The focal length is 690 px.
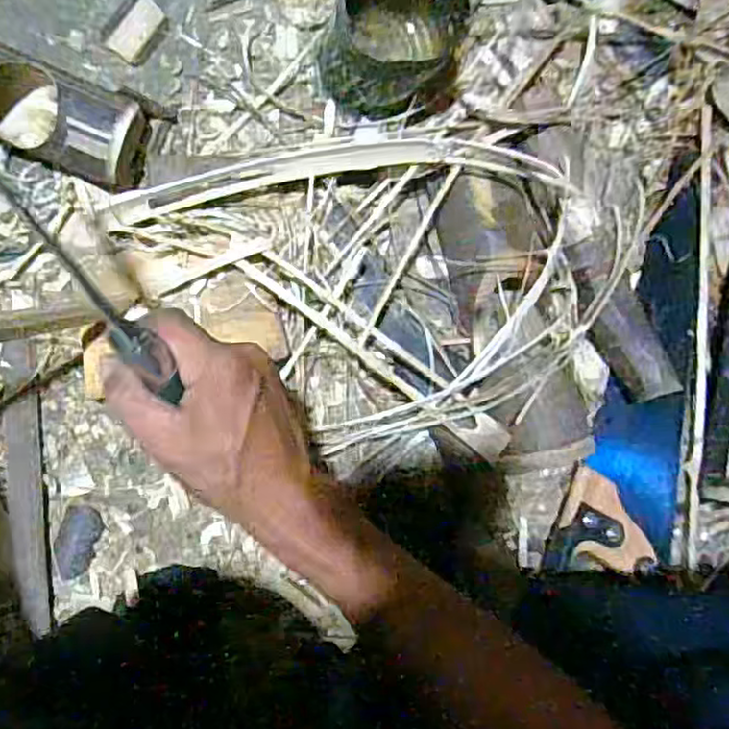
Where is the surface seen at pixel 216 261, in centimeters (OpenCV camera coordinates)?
(-12.1, -8.1, 54.3)

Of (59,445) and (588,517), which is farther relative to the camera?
(588,517)

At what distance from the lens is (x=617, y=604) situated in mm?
645

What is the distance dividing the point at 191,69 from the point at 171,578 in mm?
450

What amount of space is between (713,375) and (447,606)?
1.053 ft

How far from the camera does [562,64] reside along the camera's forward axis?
26.66 inches

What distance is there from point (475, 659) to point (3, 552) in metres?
0.405

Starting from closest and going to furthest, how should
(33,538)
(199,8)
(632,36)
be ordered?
(33,538) < (199,8) < (632,36)

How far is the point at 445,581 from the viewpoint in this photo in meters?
0.623

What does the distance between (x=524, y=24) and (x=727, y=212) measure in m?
0.258

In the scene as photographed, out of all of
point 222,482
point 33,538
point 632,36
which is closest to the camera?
point 222,482

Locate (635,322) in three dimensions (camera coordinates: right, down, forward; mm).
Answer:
(225, -34, 636)

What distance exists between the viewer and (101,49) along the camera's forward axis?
0.581 metres

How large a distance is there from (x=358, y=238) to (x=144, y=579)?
0.350 meters

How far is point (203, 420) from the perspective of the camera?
0.341m

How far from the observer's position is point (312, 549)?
34.6 centimetres

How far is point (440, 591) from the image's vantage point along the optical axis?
2.038 feet

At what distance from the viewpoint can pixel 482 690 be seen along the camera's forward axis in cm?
58.9

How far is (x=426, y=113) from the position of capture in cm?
64.2

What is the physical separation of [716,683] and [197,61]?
72.3 centimetres

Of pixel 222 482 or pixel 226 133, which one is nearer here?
pixel 222 482

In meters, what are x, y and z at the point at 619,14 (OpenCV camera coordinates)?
(0.230, -0.323, 0.692)
